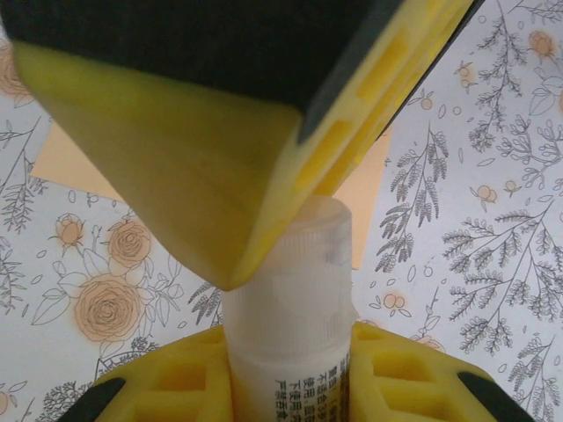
<question>Range to the envelope at (67, 163)?
A: 10.6 cm
B: 46.2 cm
C: 22.2 cm</question>
<answer>C: 22.2 cm</answer>
<question>What is the depth value of the worktop at (493, 219)?
A: 23.1 cm
B: 13.3 cm</question>
<answer>A: 23.1 cm</answer>
<question>I'm checking: the glue stick at (291, 351) further than 9.2 cm from the camera?
A: Yes
B: No</question>
<answer>B: No</answer>
<question>The spot at pixel (126, 313) and the worktop at (493, 219): distance?
A: 11.5 cm
B: 24.7 cm</question>
<answer>B: 24.7 cm</answer>
<question>What's the camera's distance to the spot at pixel (524, 261)?
A: 38.7 cm
B: 22.8 cm</question>
<answer>B: 22.8 cm</answer>
<question>Which lies at a shorter distance from the camera: the spot at pixel (478, 272) or the spot at pixel (151, 372)?
A: the spot at pixel (151, 372)
B: the spot at pixel (478, 272)</question>
<answer>A: the spot at pixel (151, 372)</answer>
